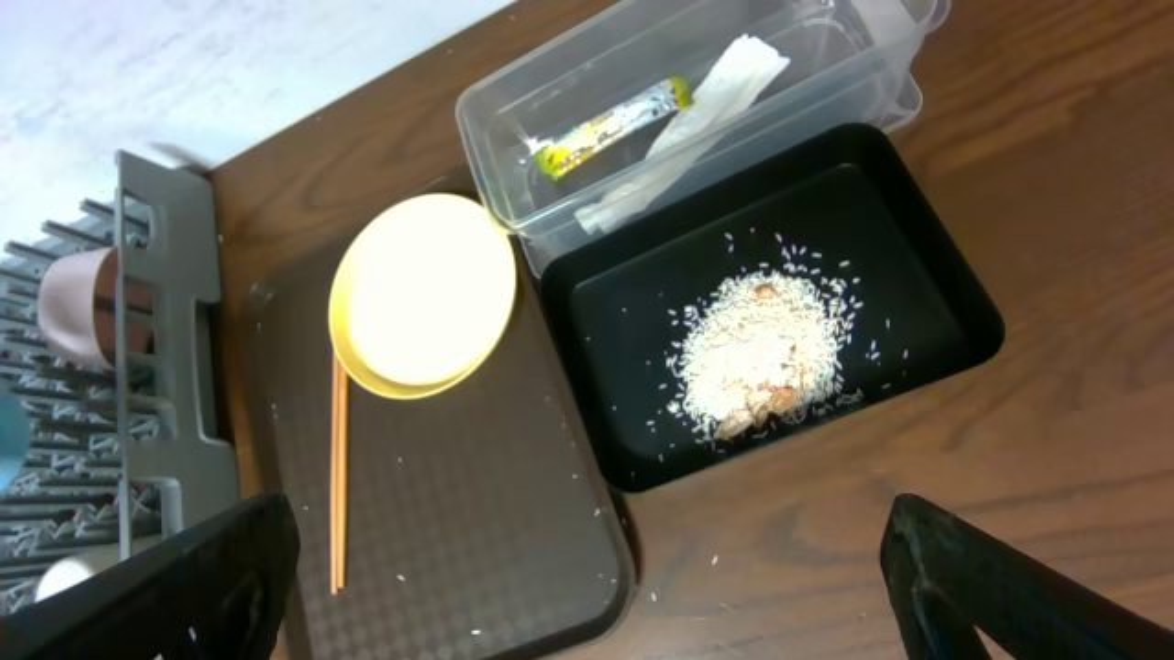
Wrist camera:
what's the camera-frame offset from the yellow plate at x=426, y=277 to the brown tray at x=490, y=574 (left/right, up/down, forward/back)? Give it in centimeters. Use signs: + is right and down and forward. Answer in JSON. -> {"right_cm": 7.1, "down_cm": 23.4, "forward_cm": -8.7}
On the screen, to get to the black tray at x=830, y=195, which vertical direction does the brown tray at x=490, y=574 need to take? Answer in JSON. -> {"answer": "up"}
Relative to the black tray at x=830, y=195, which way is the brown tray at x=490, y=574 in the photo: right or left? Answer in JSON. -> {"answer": "left"}
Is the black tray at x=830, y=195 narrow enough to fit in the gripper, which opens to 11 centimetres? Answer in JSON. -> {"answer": false}
